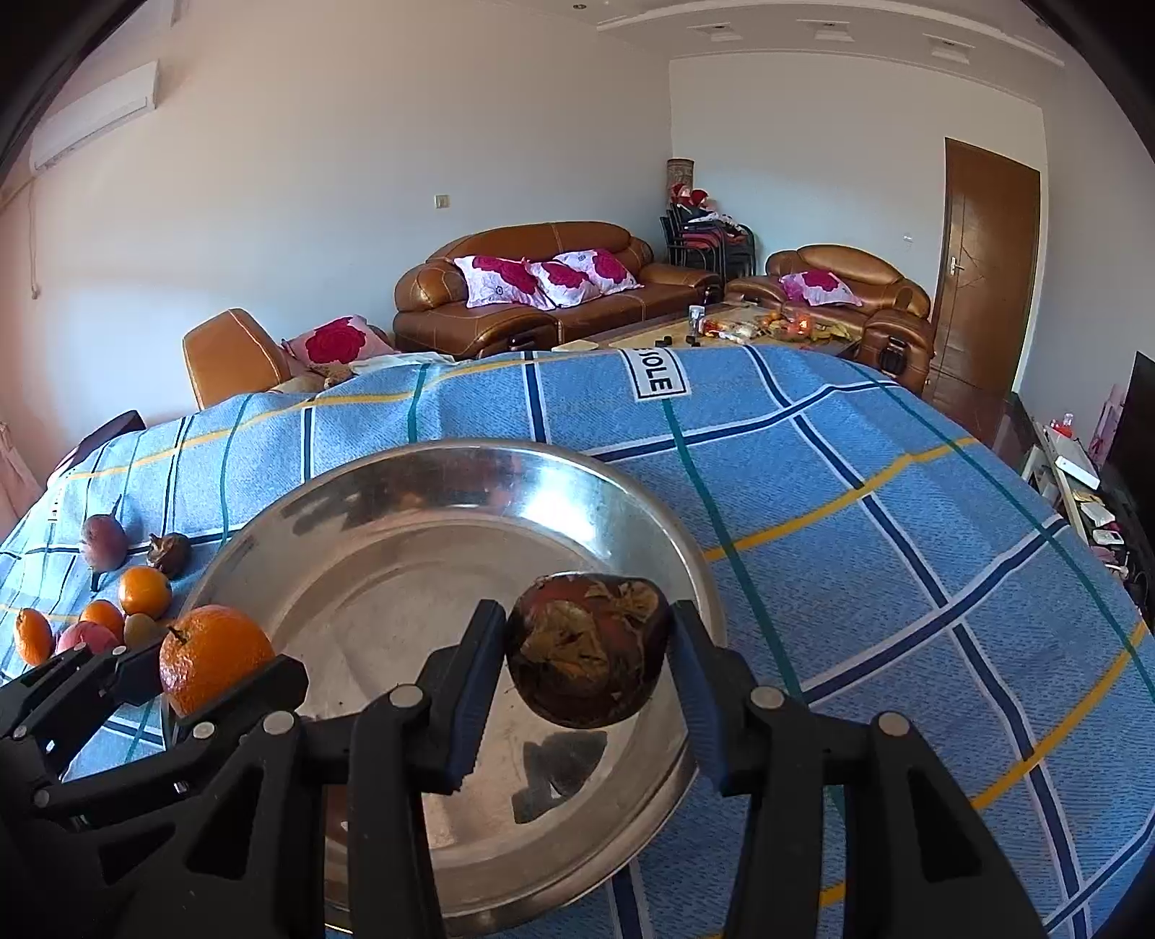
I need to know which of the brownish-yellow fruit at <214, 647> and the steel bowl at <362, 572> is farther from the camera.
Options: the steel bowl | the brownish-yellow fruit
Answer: the steel bowl
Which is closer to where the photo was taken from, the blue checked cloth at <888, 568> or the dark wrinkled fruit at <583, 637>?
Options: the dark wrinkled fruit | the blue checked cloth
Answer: the dark wrinkled fruit
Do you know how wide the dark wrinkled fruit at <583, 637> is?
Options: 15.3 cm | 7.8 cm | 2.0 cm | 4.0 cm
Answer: 4.0 cm
